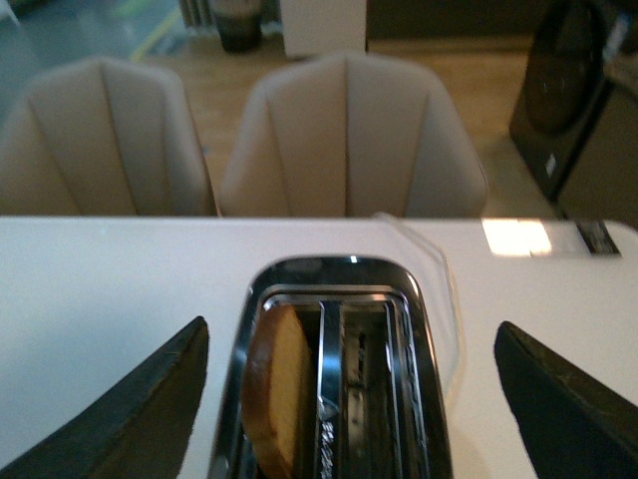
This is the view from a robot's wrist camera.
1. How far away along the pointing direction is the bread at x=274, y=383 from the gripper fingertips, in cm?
9.7 centimeters
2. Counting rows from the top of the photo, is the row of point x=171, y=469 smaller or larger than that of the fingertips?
Larger
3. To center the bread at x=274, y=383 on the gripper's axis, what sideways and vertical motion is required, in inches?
Left by 1.4 inches, down by 5.2 inches
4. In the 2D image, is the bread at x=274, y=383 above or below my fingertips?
Below
